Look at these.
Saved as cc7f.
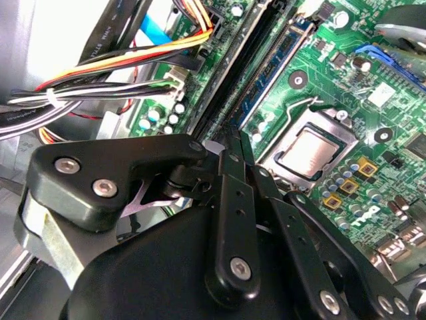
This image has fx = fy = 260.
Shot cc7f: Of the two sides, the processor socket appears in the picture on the right.
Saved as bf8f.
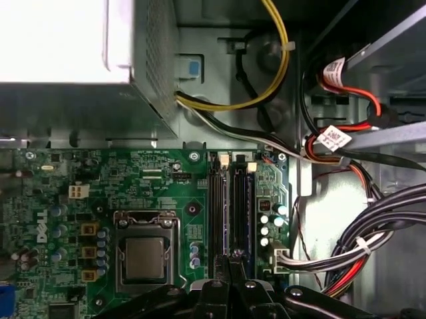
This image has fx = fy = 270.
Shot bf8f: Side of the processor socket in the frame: left.
